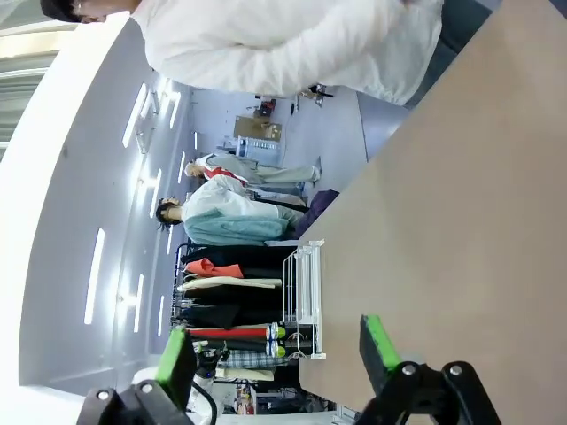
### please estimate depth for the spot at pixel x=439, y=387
91 millimetres, roughly.

